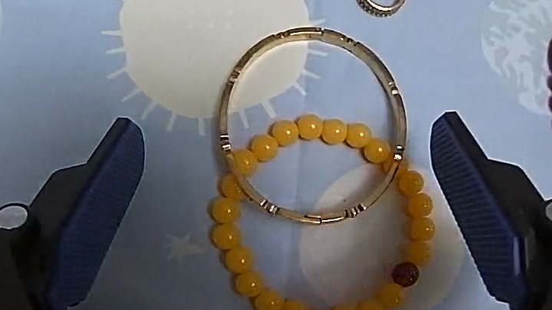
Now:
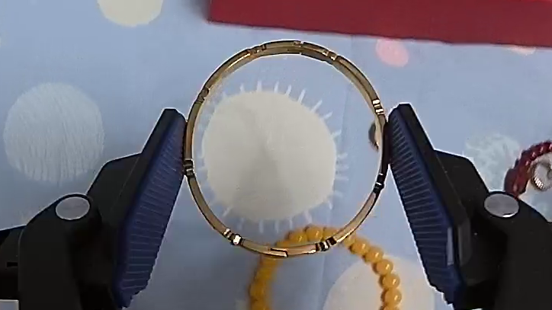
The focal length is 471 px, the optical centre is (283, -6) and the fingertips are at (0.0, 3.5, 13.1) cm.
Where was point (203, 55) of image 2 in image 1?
out of view
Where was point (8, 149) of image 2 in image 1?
out of view
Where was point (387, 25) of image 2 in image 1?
out of view
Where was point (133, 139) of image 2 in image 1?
[35, 26]
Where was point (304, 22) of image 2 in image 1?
out of view
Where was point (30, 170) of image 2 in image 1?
out of view
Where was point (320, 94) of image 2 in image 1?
out of view
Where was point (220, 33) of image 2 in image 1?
out of view
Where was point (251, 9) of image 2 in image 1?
out of view
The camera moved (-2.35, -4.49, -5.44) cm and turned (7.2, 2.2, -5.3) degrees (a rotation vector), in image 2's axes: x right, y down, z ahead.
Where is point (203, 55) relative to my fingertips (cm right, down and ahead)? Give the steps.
In image 1: out of view, so can't triangulate
Depth by eye ~ 22.1 cm
Right of the camera ~ -3.9 cm
Down from the camera ~ 2.9 cm
Offset = (right, down, depth) - fingertips = (-3.9, 2.9, 22.1) - (0.0, 3.5, 13.1) = (-3.9, -0.6, 9.0) cm
Between the fingers? no
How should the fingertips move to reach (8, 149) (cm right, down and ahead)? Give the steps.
In image 1: out of view, so can't triangulate
Depth by eye ~ 17.1 cm
Right of the camera ~ -12.0 cm
Down from the camera ~ 6.8 cm
Offset = (right, down, depth) - fingertips = (-12.0, 6.8, 17.1) - (0.0, 3.5, 13.1) = (-12.0, 3.3, 4.0) cm
Between the fingers? no
